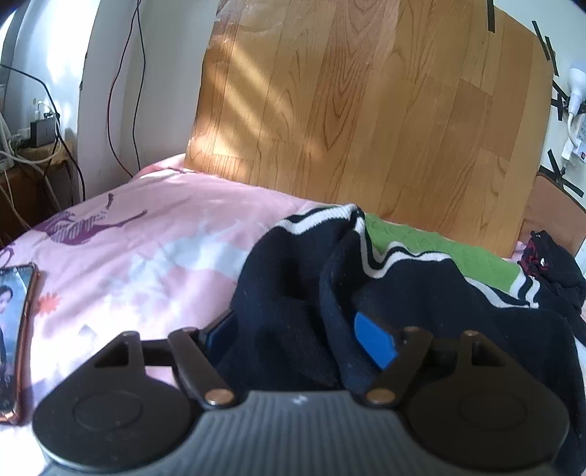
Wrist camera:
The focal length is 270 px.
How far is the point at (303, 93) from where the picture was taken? 44.3 cm from the camera.
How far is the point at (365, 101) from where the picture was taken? 43.7 cm from the camera.
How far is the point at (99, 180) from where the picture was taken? 44.9 cm from the camera.
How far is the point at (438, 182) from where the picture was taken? 48.9 cm from the camera.
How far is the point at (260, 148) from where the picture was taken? 49.8 cm from the camera.
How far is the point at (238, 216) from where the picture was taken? 37.0 cm from the camera.
